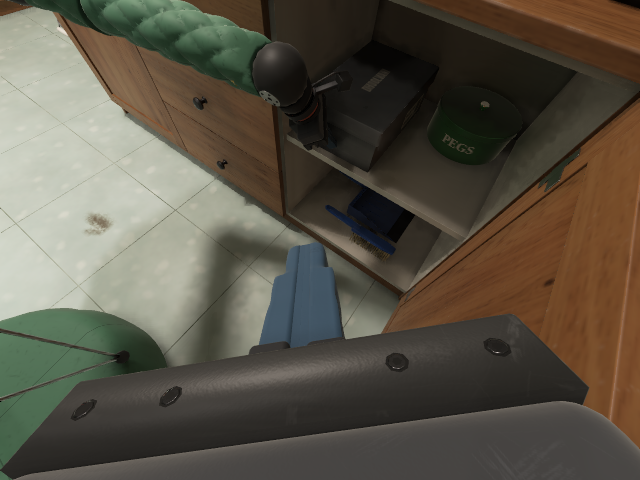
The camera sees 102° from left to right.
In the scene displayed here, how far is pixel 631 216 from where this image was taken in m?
0.17

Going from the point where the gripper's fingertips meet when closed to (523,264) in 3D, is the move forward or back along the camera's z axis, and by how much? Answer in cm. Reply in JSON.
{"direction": "forward", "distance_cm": 11.9}

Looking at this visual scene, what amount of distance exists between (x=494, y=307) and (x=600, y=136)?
220 millimetres

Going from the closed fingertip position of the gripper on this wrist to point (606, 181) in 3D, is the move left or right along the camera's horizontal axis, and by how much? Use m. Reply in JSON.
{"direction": "right", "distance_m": 0.250}

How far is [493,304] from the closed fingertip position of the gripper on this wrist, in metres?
0.23

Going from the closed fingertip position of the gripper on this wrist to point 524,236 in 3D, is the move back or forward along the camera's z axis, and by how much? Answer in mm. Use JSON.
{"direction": "forward", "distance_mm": 158}

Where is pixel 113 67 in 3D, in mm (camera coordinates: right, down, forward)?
(-772, -645, 978)

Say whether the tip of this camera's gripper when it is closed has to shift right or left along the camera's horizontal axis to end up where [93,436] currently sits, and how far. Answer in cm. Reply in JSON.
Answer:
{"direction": "left", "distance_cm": 4.0}

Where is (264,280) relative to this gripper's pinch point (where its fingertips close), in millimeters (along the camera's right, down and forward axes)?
(-193, 134, 786)

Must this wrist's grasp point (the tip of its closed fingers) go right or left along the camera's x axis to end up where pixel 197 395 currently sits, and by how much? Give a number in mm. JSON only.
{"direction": "left", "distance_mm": 20}

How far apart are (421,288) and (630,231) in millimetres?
515

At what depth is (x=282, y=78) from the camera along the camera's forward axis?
0.39 meters

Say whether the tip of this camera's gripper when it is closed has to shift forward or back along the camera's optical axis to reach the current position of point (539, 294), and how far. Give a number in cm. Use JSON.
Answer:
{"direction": "forward", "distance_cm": 6.4}

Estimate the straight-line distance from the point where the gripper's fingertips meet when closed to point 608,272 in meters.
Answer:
0.19

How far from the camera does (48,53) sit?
59.11 inches

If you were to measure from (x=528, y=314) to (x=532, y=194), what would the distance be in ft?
0.75

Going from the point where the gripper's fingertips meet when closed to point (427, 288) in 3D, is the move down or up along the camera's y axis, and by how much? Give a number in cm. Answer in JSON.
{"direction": "down", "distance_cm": 10.3}

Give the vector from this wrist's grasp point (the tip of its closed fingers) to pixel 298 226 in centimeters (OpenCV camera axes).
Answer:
(-7.9, -6.5, 88.9)

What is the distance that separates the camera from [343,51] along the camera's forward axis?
68.5 centimetres

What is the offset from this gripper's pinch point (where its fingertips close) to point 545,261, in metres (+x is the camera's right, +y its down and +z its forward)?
(0.212, 0.008, 0.086)
